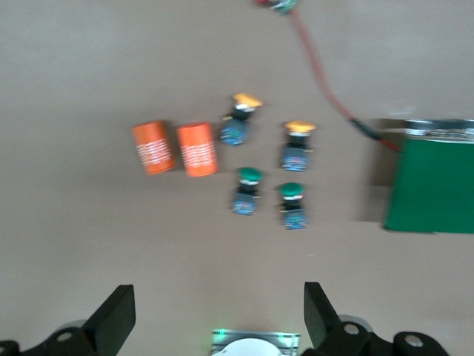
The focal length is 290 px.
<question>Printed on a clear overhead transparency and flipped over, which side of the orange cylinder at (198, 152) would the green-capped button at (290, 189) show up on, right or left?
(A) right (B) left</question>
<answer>(B) left</answer>
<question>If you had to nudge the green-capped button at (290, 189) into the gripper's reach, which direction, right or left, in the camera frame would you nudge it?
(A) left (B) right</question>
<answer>(A) left</answer>
